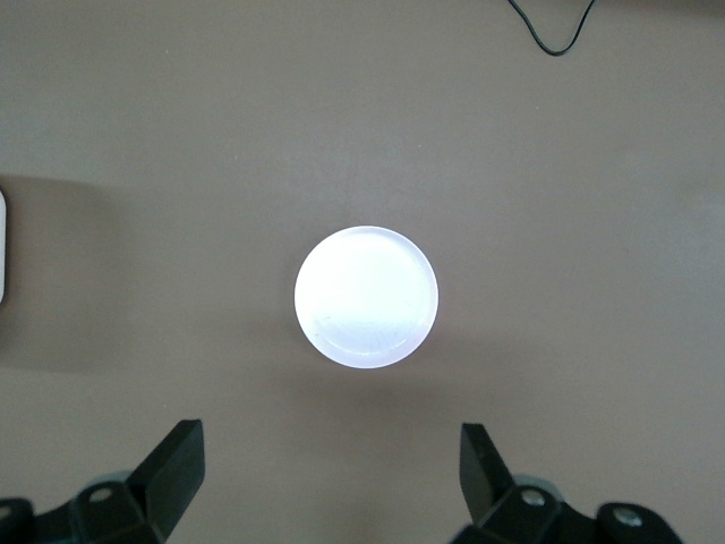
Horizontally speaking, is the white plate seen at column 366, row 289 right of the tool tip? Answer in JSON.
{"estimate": true}
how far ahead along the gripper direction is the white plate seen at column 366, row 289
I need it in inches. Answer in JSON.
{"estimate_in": 16}
